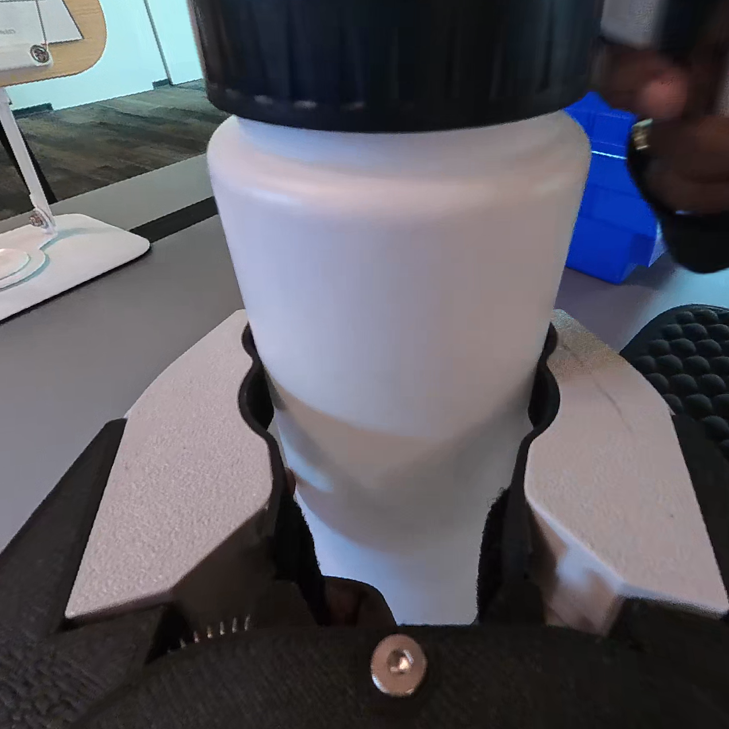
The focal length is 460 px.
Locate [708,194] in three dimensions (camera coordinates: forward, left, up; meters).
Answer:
(0.149, -0.120, 0.059)

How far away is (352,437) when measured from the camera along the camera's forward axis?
0.312ft

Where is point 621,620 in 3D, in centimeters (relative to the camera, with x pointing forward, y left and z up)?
(5.9, -3.4, -3.4)

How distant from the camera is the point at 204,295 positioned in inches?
15.56

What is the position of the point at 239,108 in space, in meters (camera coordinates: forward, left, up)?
(0.065, 0.017, 0.036)

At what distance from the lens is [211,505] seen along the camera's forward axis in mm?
74

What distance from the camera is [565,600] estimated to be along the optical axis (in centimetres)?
6.7

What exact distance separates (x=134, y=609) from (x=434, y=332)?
0.184 ft

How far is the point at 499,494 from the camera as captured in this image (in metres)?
0.116

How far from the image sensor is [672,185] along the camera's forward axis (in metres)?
0.153

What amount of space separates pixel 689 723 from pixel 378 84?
0.076m

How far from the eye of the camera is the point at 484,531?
0.121m

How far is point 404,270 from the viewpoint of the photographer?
68mm

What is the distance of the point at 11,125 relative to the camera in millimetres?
411
